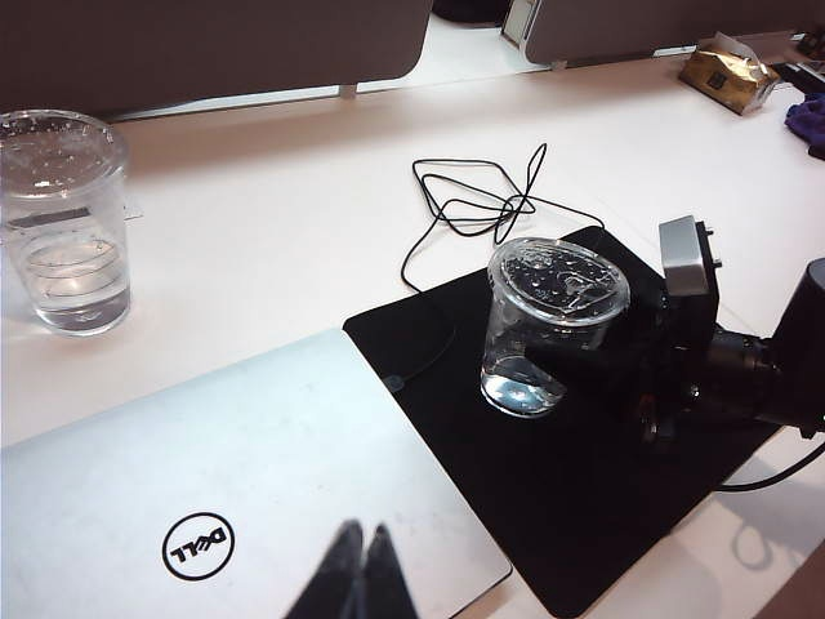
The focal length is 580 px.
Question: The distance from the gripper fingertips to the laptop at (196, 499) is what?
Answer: 12.4 in

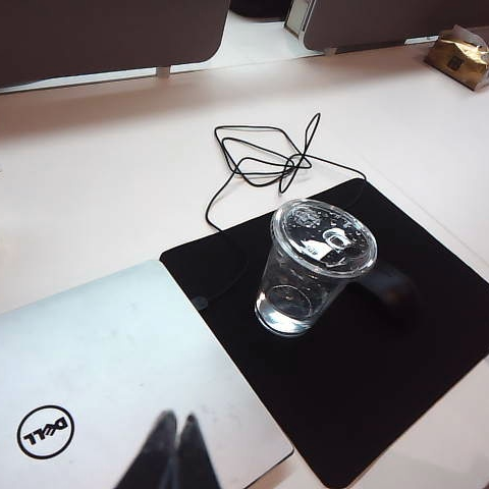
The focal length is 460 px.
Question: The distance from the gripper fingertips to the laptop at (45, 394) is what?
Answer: 12.4 in

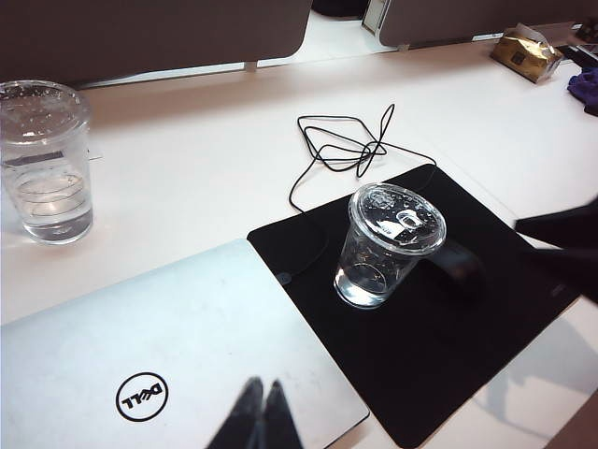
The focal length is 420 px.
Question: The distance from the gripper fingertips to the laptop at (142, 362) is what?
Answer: 12.4 in

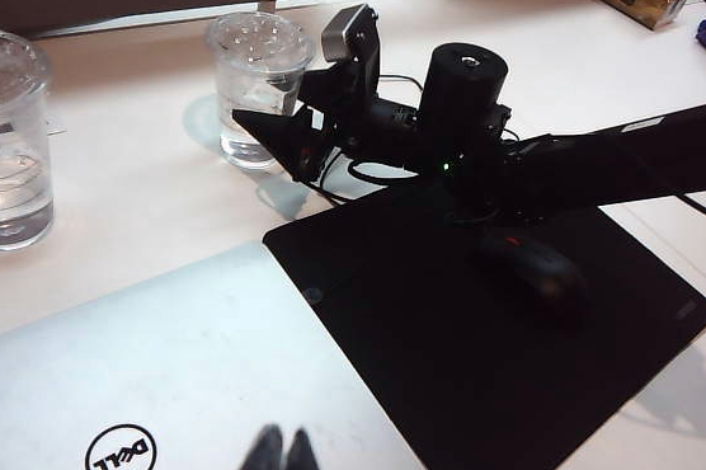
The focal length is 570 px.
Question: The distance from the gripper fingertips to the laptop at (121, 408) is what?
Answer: 12.4 in

